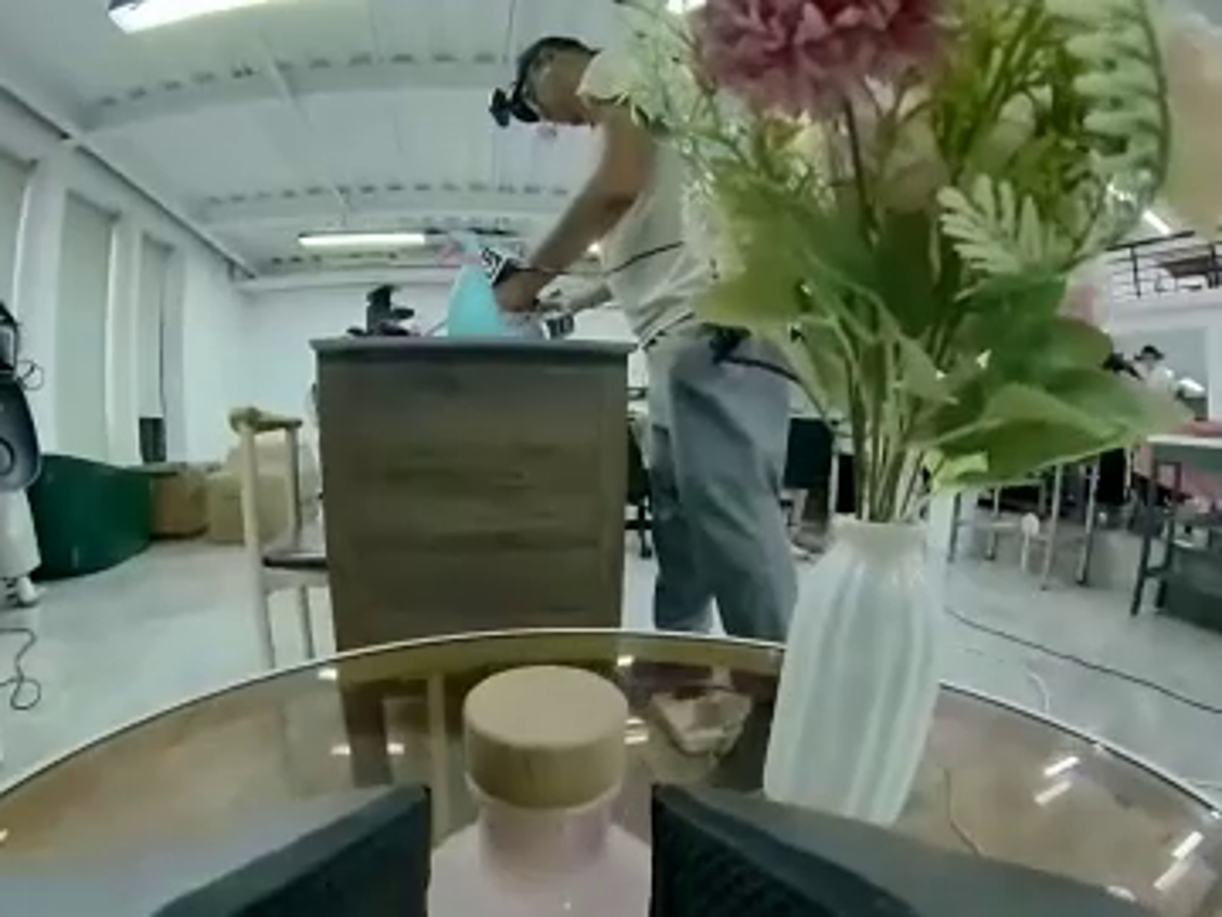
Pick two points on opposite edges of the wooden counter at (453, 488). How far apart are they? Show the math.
Real size ≈ 44.7 cm
Endpoints: (325, 495), (623, 479)
Apparent size = √((623 - 325)² + (495 - 479)²) = 298 px
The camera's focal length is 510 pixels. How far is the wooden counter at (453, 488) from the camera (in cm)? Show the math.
Distance from the camera = focal length × real size / apparent size = 510 × 44.7 / 298 = 76.5 cm
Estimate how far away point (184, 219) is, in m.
3.399
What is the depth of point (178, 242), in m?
3.514
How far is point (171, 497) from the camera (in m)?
3.037
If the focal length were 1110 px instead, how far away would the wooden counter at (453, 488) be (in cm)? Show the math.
Distance from the camera = focal length × real size / apparent size = 1110 × 44.7 / 298 = 166.5 cm
